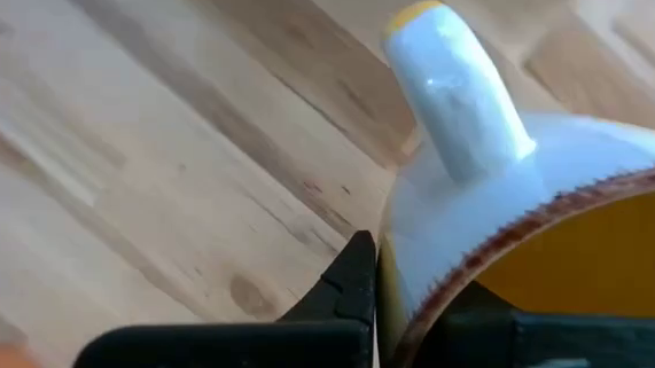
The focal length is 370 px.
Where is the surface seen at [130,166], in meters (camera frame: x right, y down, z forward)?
(-0.115, -0.010, 0.223)

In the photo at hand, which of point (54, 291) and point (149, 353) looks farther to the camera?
point (54, 291)

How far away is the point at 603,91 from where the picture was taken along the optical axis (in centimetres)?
18.7

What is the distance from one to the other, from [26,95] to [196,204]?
4.67 inches

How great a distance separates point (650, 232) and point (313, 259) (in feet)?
0.511

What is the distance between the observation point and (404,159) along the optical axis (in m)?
0.204

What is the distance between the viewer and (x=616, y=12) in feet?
0.597

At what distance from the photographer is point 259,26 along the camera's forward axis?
205 millimetres

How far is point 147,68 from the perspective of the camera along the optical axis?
21.5cm

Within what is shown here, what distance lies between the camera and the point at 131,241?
0.749 ft

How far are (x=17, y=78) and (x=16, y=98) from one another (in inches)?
0.44

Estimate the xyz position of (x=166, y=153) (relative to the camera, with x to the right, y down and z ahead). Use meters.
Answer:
(-0.092, -0.018, 0.219)

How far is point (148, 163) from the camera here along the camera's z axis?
0.221m

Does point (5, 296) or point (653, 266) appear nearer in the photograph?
point (653, 266)

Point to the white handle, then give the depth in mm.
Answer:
(461, 79), 65 mm

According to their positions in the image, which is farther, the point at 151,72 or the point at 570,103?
the point at 151,72

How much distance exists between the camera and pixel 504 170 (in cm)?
6.4

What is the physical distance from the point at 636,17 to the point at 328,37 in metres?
0.159
